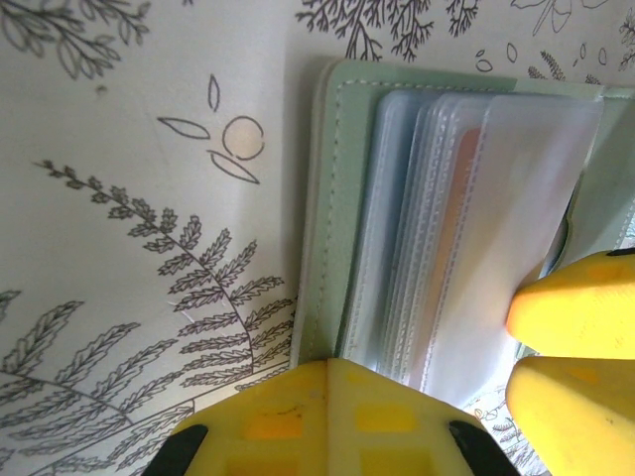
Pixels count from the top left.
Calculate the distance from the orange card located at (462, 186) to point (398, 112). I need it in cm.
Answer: 2.1 cm.
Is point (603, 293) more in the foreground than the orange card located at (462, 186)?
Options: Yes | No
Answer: No
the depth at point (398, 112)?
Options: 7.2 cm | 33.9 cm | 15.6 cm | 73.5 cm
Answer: 7.2 cm
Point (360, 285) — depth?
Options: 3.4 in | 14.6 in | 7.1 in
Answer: 3.4 in
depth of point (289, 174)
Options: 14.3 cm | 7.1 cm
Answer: 7.1 cm
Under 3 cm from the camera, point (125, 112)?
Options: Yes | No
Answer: No
